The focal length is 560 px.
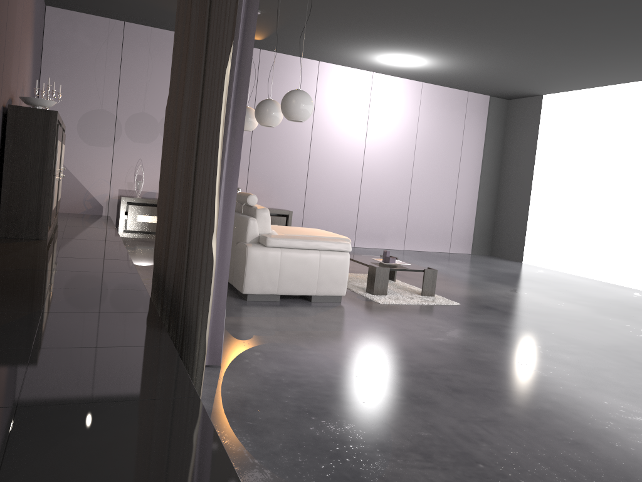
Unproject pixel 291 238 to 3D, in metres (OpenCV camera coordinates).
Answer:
(-0.25, 0.21, 4.58)

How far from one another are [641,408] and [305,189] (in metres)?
6.64

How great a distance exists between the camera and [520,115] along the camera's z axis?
33.9 ft

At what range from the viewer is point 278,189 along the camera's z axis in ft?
29.3

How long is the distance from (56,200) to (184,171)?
2774 millimetres

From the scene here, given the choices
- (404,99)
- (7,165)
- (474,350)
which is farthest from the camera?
(404,99)

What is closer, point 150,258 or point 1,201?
point 1,201

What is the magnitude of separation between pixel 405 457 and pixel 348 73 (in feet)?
25.8

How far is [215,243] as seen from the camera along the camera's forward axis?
7.60ft

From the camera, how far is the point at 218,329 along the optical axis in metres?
2.84

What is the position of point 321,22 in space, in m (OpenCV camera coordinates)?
(0.01, -2.36, 6.89)

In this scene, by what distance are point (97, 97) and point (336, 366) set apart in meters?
6.20

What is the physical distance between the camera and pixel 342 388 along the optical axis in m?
2.75

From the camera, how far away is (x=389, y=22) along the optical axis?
661 cm

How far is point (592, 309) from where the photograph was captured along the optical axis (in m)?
5.82

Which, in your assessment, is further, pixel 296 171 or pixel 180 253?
pixel 296 171

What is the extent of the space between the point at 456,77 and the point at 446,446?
7813 mm

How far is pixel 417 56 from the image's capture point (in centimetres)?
807

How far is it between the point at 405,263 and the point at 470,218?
522 cm

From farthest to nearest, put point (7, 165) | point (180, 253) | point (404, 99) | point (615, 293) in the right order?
1. point (404, 99)
2. point (615, 293)
3. point (7, 165)
4. point (180, 253)

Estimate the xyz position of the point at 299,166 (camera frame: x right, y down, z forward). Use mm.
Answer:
(-342, -774, 9047)

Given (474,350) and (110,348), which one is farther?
(474,350)

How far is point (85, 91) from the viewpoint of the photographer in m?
7.71
